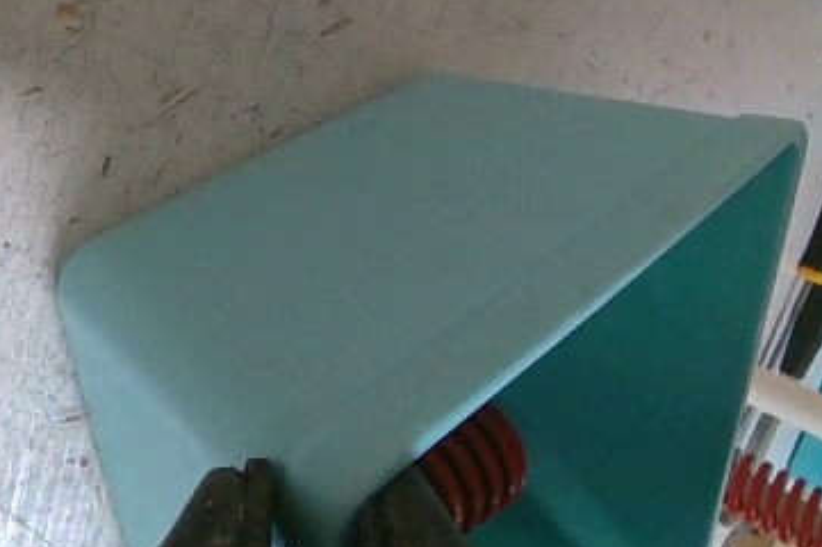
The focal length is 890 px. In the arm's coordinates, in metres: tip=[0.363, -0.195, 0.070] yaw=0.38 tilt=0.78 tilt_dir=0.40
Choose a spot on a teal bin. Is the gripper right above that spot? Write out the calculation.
Teal bin: pixel (559, 256)
Where the gripper would land: (187, 415)
Offset right in the image ≈ 0.043 m
Offset up in the image ≈ 0.015 m
Image right, in the arm's axes = (cos(yaw), sin(yaw)) = (cos(0.38), sin(0.38)) = (0.929, 0.371)
Image up, in the arm's axes = (-sin(yaw), cos(yaw)) = (-0.371, 0.929)
Move = offset right * image right + offset up * image up = 0.043 * (0.929, 0.371) + 0.015 * (-0.371, 0.929) = (0.034, 0.030) m
Goal = tip + move = (0.363, -0.195) + (0.034, 0.030) = (0.397, -0.165) m
Distance to move = sqrt(0.034^2 + 0.030^2) = 0.045 m
Lined up (within 0.02 m)? 0.045 >= 0.02, so no
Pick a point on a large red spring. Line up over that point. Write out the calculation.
Large red spring: pixel (472, 468)
Where the gripper would land: (187, 415)
Offset right in the image ≈ 0.062 m
Offset up in the image ≈ -0.047 m
Image right, in the arm's axes = (cos(yaw), sin(yaw)) = (cos(0.38), sin(0.38)) = (0.929, 0.371)
Image up, in the arm's axes = (-sin(yaw), cos(yaw)) = (-0.371, 0.929)
Move = offset right * image right + offset up * image up = 0.062 * (0.929, 0.371) + (-0.047) * (-0.371, 0.929) = (0.075, -0.021) m
Goal = tip + move = (0.363, -0.195) + (0.075, -0.021) = (0.438, -0.216) m
Distance to move = sqrt(0.075^2 + (-0.021)^2) = 0.078 m
Lined up before the move (within 0.02 m)? 0.078 >= 0.02, so no
